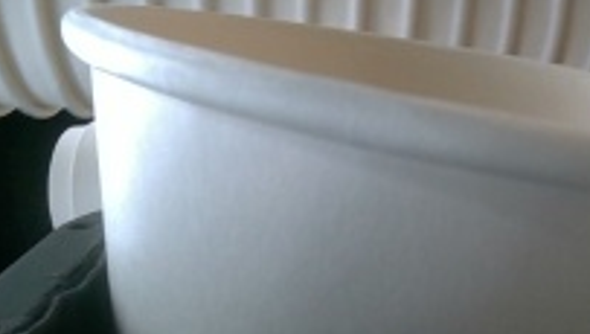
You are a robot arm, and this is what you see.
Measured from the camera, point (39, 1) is 173 mm away.
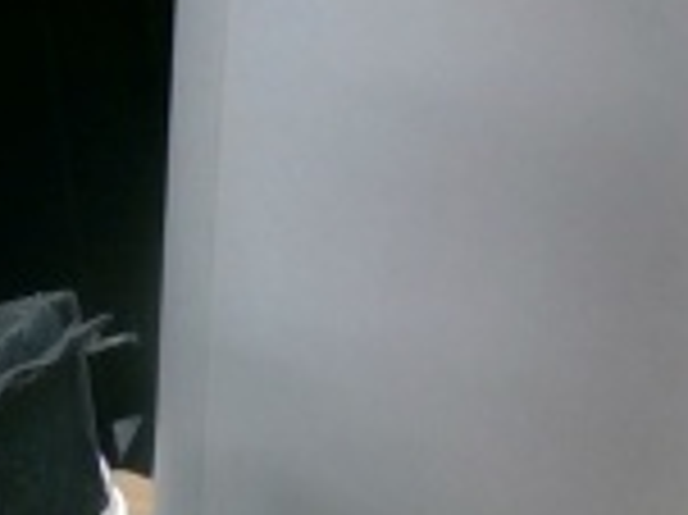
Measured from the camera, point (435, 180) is 104 mm away.
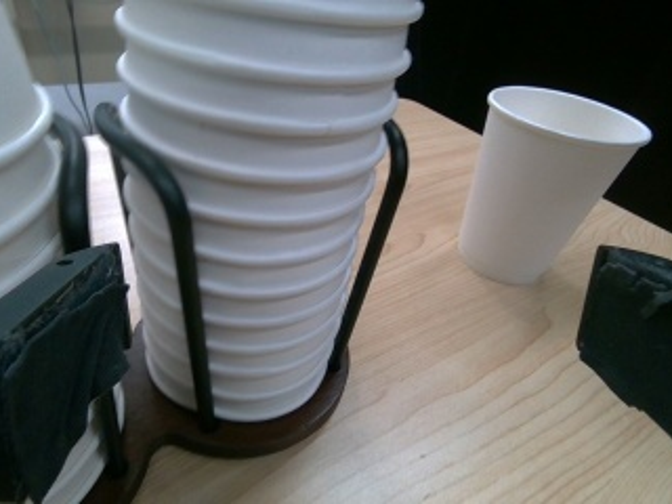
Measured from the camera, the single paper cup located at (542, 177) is 264 mm away.
